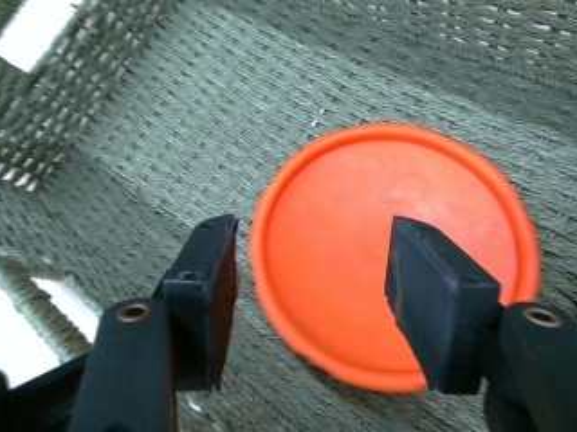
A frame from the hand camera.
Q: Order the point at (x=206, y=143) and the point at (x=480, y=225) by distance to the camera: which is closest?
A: point at (x=480, y=225)
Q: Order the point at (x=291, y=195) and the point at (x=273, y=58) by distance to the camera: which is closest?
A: point at (x=291, y=195)
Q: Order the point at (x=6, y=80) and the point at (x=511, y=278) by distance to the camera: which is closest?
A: point at (x=511, y=278)
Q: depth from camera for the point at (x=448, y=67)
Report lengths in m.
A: 0.258
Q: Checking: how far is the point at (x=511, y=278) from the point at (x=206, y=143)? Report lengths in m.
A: 0.218
